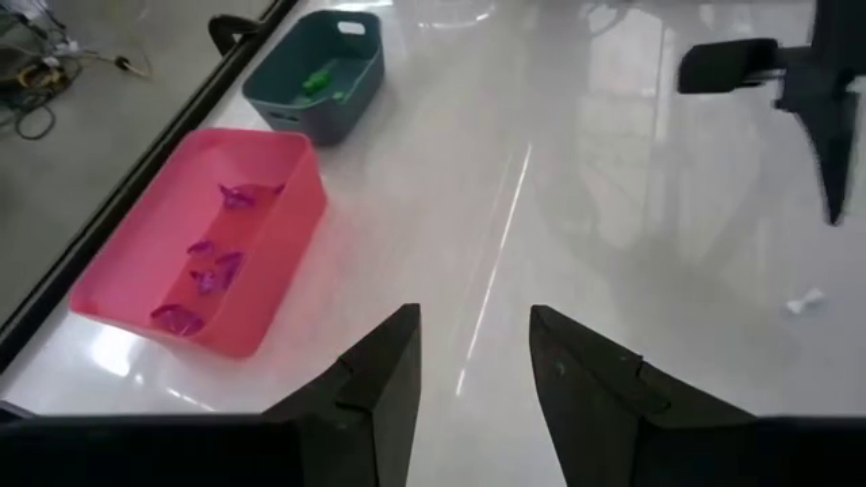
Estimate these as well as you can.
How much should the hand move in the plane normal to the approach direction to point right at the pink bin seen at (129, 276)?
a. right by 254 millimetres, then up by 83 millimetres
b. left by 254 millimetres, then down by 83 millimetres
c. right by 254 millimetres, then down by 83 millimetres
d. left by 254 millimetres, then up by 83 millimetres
b
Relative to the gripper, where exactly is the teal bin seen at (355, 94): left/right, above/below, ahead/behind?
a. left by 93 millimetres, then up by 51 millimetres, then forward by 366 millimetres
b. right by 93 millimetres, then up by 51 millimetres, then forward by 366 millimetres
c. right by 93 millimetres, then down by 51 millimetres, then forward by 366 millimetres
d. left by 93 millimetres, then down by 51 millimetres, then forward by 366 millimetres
a
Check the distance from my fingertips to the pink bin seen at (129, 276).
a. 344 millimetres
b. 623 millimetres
a
